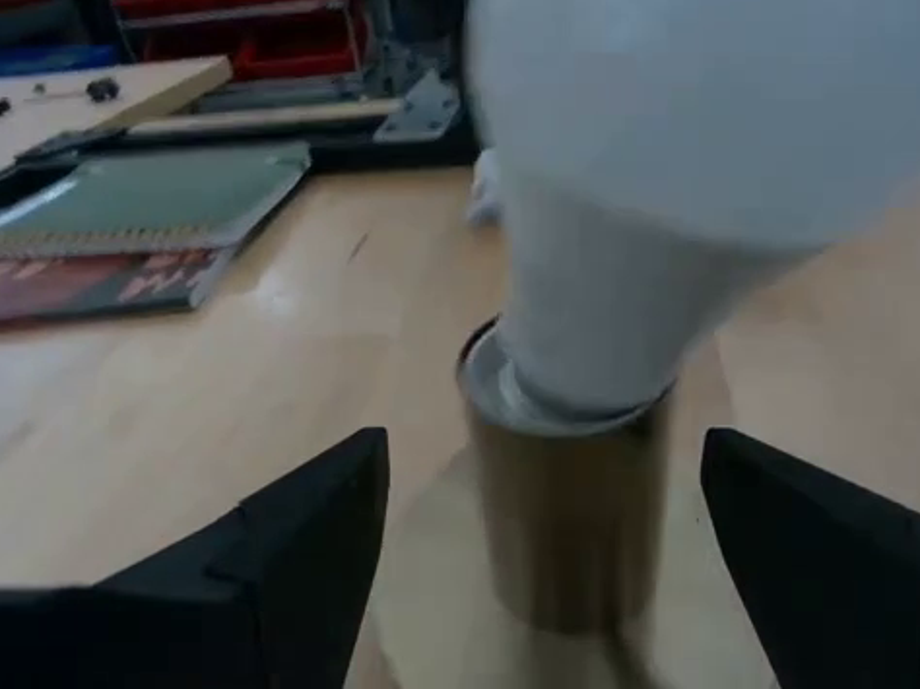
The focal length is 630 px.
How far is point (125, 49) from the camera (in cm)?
253.3
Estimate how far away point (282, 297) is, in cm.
29.8
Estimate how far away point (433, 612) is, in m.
0.159
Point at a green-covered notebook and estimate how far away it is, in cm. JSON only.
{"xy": [173, 200], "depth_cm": 36.8}
